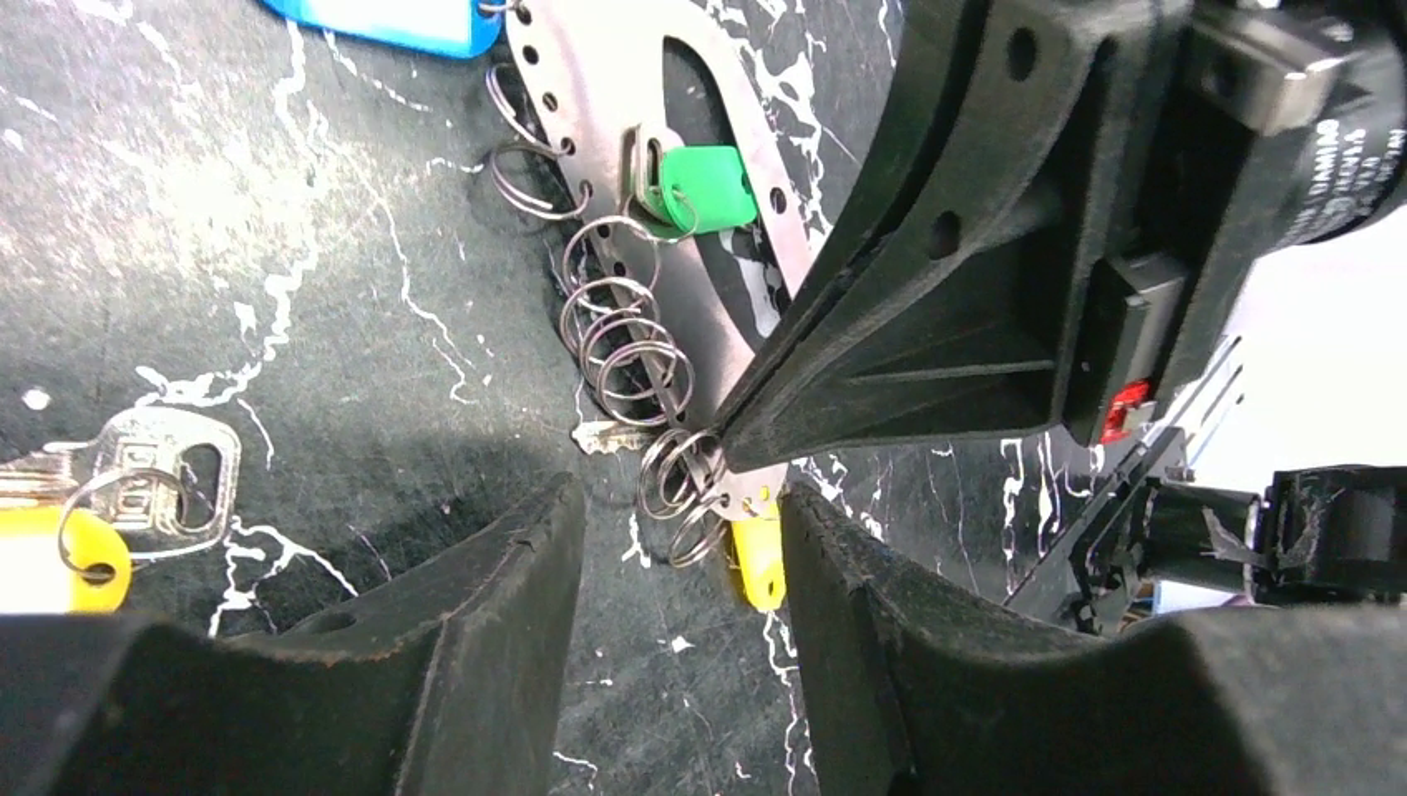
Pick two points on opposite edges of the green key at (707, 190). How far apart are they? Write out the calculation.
Real size ≈ 2.2 cm
Edge pixels: (699, 146), (716, 231)
Size in pixels = √((716 - 699)² + (231 - 146)²) = 87 px
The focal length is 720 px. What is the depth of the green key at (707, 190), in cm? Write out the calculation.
Distance = focal length × real size / size in pixels = 720 × 2.2 / 87 = 18.2 cm
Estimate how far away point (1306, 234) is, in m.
0.139
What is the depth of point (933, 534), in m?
0.294
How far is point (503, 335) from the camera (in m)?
0.162
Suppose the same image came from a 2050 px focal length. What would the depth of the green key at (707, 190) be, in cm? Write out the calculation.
Distance = focal length × real size / size in pixels = 2050 × 2.2 / 87 = 51.8 cm
